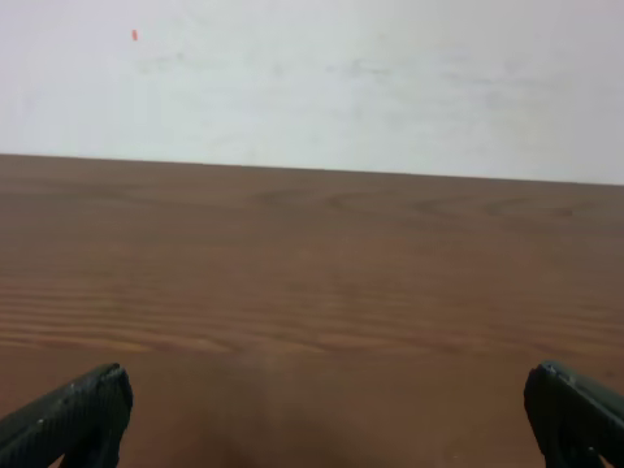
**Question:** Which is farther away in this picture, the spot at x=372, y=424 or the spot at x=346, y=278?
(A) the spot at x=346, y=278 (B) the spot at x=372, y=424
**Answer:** A

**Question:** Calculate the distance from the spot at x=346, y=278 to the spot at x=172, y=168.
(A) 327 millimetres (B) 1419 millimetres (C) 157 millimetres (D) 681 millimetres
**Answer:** A

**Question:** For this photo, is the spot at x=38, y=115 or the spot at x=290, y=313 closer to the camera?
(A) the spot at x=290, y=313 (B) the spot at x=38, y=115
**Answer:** A

